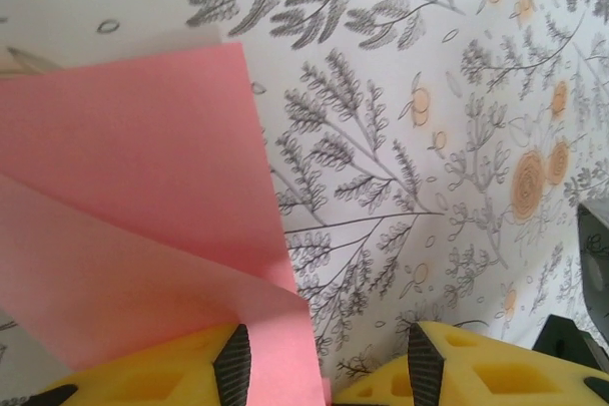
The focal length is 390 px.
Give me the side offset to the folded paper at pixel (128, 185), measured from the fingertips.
4 centimetres to the left.
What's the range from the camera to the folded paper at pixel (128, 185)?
Around 7 centimetres.
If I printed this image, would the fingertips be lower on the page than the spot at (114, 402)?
No.
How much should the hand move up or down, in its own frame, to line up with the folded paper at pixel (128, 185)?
4 centimetres up.
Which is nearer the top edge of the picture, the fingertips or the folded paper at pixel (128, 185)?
The folded paper at pixel (128, 185).
